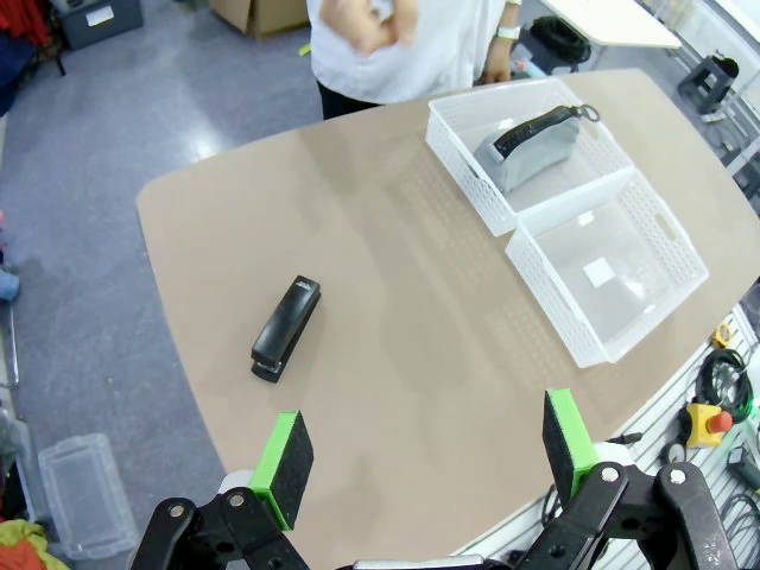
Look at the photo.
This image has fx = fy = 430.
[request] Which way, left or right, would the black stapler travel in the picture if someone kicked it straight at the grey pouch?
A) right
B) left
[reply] A
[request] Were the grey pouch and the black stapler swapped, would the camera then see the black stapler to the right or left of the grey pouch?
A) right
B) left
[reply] A
